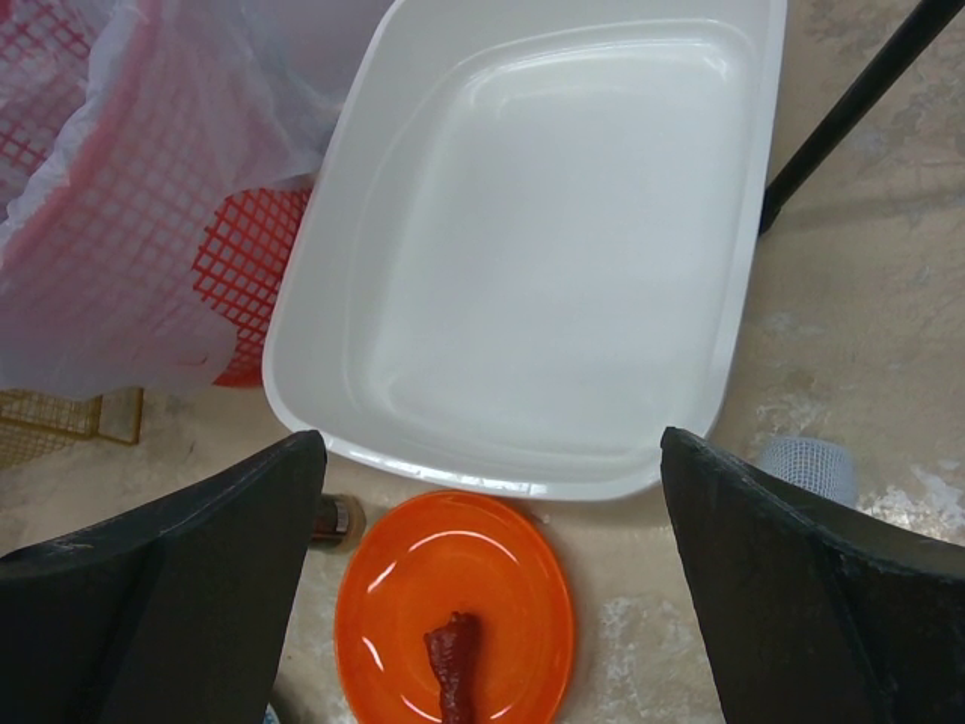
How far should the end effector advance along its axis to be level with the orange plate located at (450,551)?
0.063 metres along the approach axis.
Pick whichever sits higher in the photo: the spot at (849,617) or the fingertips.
The fingertips are higher in the photo.
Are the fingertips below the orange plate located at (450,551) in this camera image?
No.
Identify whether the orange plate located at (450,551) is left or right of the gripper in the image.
Confirmed: left.
